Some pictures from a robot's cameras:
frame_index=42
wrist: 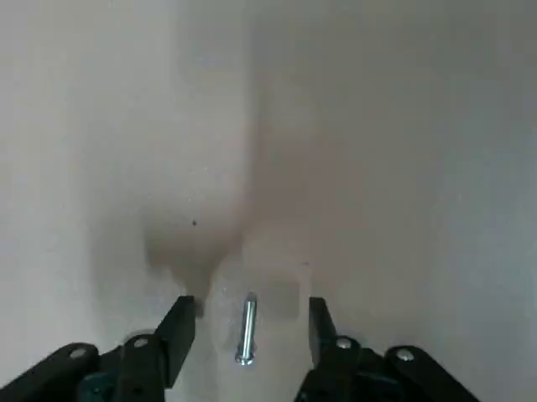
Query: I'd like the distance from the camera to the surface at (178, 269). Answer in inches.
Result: 6.4 inches
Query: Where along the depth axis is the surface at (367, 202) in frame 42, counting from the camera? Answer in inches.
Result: 6.1 inches
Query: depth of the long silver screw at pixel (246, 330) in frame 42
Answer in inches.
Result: 6.6 inches
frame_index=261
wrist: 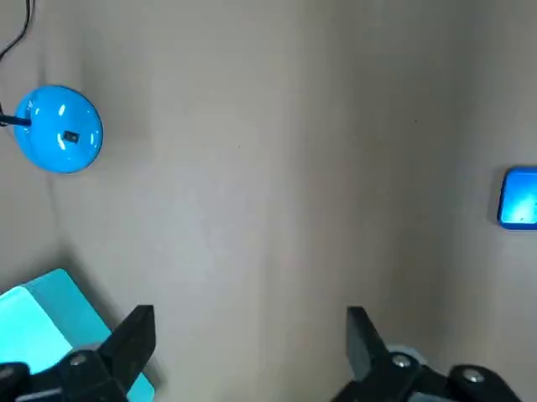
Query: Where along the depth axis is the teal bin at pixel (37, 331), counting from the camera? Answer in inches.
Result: 21.2 inches
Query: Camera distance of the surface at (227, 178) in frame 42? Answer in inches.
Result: 6.0 inches
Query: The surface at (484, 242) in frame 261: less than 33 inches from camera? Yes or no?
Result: Yes
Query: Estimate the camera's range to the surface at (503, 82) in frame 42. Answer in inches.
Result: 5.7 inches
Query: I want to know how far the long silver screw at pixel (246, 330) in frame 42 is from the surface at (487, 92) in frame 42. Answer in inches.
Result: 6.4 inches
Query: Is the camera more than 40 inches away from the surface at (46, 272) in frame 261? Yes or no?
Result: No
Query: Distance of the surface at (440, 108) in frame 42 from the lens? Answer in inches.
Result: 5.8 inches
